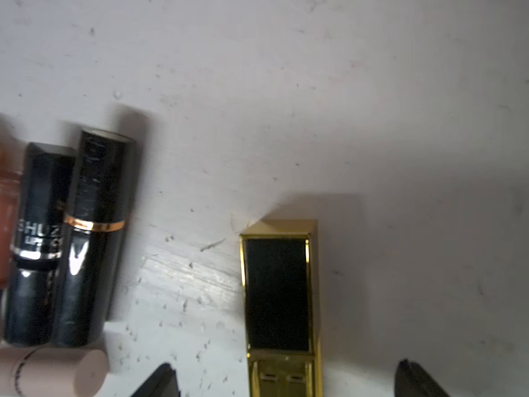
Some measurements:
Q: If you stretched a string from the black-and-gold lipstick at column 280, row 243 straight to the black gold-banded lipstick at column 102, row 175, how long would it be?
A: 6.7 cm.
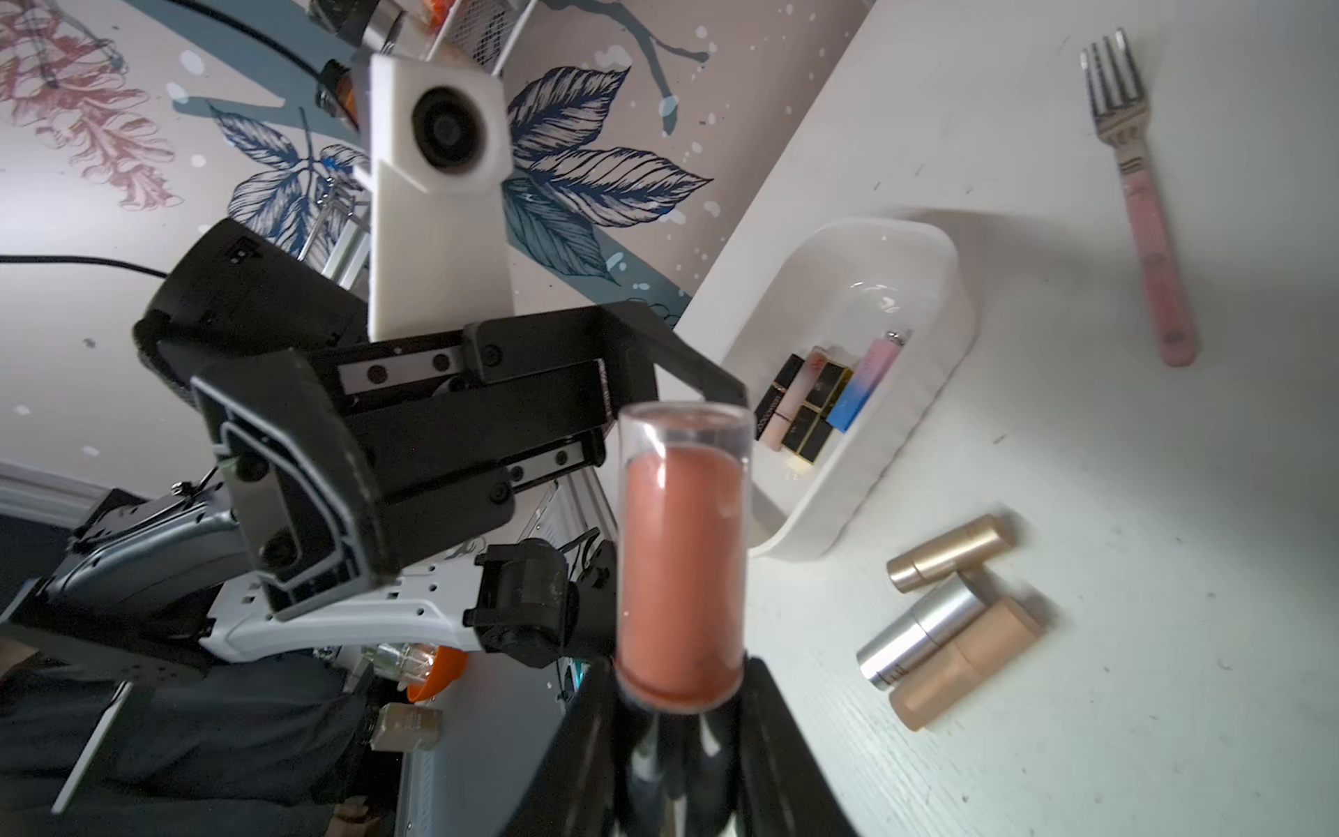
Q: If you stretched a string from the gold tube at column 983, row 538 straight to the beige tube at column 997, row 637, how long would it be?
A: 4.6 cm.
